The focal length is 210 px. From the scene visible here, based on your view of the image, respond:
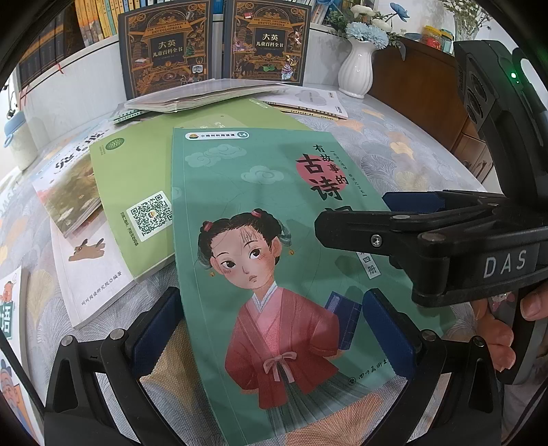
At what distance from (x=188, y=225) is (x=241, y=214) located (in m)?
0.033

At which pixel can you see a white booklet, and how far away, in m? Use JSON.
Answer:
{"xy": [308, 103], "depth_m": 0.290}

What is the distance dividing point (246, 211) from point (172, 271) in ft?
0.194

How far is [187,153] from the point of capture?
0.480 ft

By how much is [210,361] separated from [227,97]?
264mm

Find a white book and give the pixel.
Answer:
[92,274]

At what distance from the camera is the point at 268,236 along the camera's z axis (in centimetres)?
12.4

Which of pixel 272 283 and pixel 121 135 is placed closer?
pixel 272 283

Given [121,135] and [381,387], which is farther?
[121,135]

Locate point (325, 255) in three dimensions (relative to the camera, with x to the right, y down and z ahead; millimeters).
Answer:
(33, 16, 125)

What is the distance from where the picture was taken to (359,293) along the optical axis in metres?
0.114

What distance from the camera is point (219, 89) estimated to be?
0.231 m

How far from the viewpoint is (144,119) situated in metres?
0.217

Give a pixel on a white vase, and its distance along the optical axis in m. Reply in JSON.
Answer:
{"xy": [356, 68], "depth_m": 0.382}

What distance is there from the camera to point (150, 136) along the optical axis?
0.161 meters

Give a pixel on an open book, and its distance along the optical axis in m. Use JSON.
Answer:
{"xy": [205, 95], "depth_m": 0.194}

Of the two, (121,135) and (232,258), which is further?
(121,135)

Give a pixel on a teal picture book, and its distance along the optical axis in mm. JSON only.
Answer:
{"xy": [260, 192], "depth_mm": 142}

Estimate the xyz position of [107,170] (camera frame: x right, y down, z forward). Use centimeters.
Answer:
(-13.5, -4.8, 12.9)

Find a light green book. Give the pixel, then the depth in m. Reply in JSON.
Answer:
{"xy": [137, 178], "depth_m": 0.129}

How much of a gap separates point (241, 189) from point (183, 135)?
3.16 inches

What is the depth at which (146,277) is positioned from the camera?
10.2 centimetres

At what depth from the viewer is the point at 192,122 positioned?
0.607 feet
